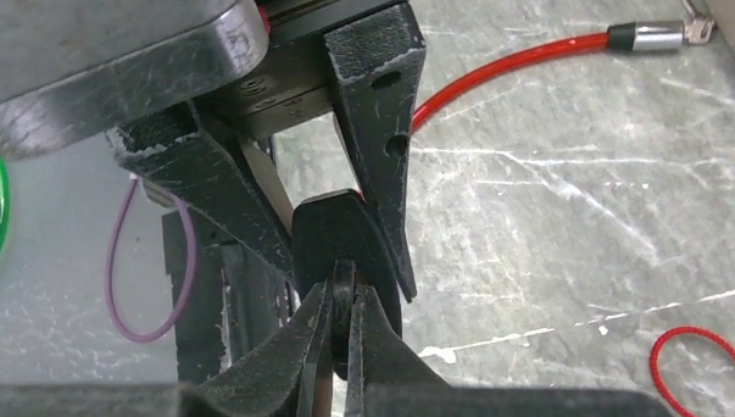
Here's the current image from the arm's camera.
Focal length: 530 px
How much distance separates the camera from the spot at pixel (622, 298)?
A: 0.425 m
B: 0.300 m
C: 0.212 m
A
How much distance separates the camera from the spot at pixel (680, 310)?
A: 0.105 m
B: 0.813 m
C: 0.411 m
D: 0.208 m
C
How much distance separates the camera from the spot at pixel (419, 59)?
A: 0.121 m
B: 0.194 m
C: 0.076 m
A
